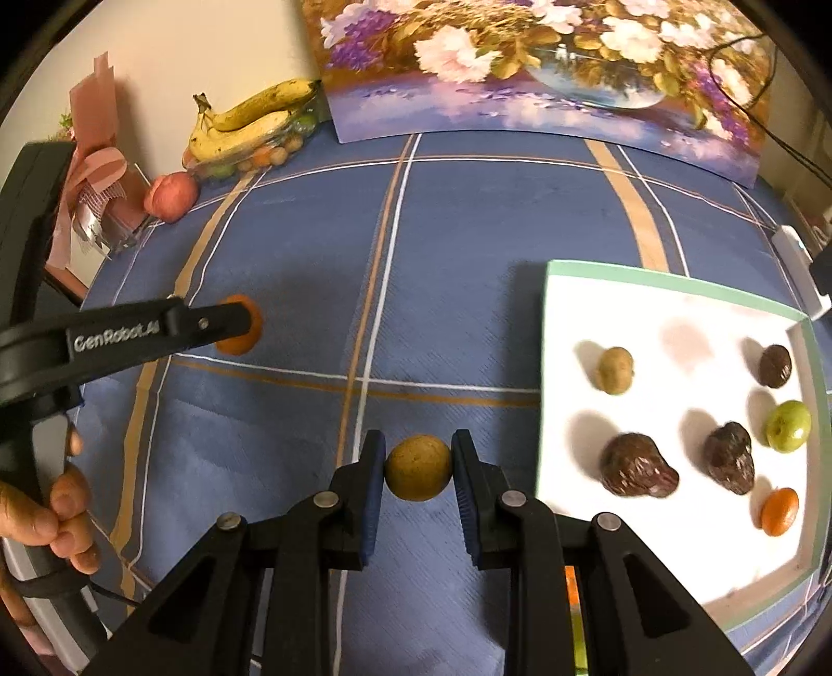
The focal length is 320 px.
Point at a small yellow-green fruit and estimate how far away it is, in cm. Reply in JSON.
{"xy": [417, 468], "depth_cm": 10.4}
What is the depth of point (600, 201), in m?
0.213
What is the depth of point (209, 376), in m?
0.214
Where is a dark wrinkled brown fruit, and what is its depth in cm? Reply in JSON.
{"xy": [634, 468], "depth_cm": 11.5}
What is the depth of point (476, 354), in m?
0.185
